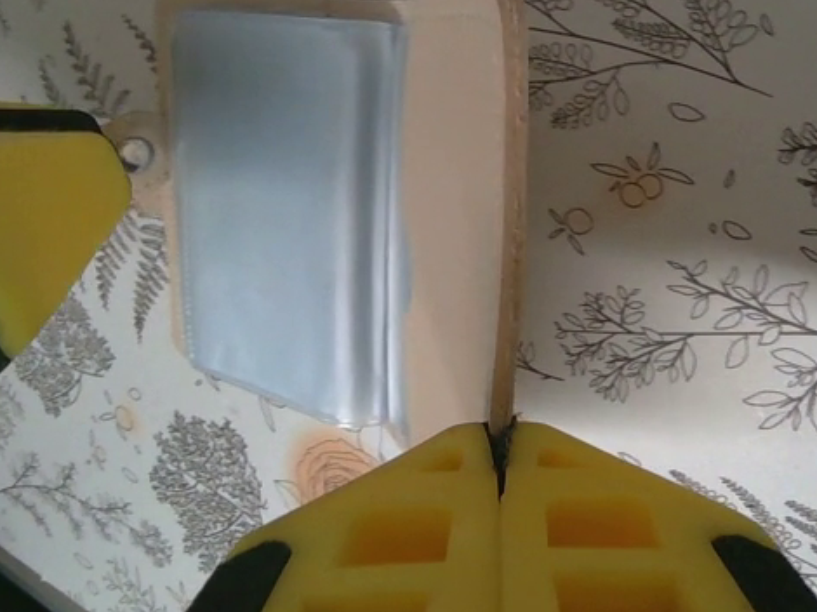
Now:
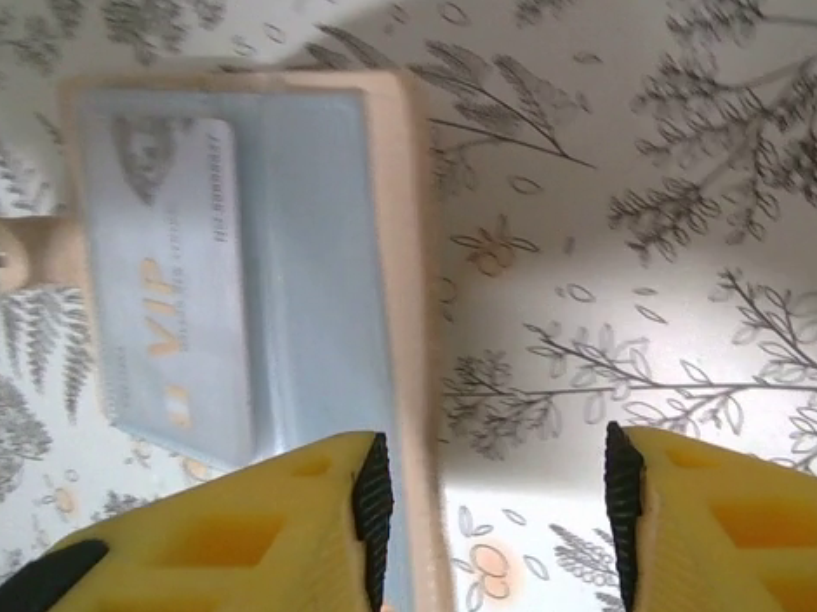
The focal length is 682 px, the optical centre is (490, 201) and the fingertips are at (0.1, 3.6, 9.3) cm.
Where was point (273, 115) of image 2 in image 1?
[401, 29]
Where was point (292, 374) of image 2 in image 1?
[401, 311]
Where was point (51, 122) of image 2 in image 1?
[137, 25]
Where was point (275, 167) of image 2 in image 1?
[399, 88]
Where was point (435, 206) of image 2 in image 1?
[576, 132]
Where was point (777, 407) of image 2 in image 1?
out of view
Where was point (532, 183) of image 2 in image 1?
[695, 110]
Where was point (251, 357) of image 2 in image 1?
[357, 293]
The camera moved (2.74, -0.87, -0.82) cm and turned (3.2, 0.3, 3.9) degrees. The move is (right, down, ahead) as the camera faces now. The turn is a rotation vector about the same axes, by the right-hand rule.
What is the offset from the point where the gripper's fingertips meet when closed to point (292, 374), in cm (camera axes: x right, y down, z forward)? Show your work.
Same point in image 1: (401, 311)
Lens distortion: small
With the camera's turn undone = (401, 311) rotated by (-3.2, -0.3, -3.9) degrees = (405, 357)
Shift in x = 405 - 292 = 113 px
Pixels from centre = 405 - 490 = -85 px
Depth = (focal length * move right - pixels from centre * move ahead) / shift = (682 * 2.74 - (-85) * (-0.82)) / 113 = (1868.68 - 69.7) / 113 = 1798.98 / 113 = 15.9 cm
Right of the camera = (x - centre x) * depth / focal length = (292 - 490) * 15.9 / 682 = -4.6 cm
Down from the camera = (y - centre y) * depth / focal length = (374 - 201) * 15.9 / 682 = 4.0 cm
Offset = (right, down, depth) - fingertips = (-4.6, 4.0, 15.9) - (0.1, 3.6, 9.3) = (-4.7, 0.4, 6.6) cm
Would closing now pinch that exact spot? no
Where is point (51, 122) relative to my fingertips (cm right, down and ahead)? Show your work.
Same point in image 1: (137, 25)
Lens distortion: small
With the camera's turn undone = (137, 25) rotated by (-3.2, -0.3, -3.9) degrees = (127, 89)
Shift in x = 127 - 51 = 76 px
Pixels from centre = 127 - 490 = -363 px
Depth = (focal length * move right - pixels from centre * move ahead) / shift = (682 * 2.74 - (-363) * (-0.82)) / 76 = (1868.68 - 297.66) / 76 = 1571.02 / 76 = 20.7 cm
Right of the camera: about -13.5 cm
Down from the camera: about -2.4 cm
Offset = (right, down, depth) - fingertips = (-13.5, -2.4, 20.7) - (0.1, 3.6, 9.3) = (-13.6, -6.0, 11.4) cm
Would closing now pinch that exact spot? no
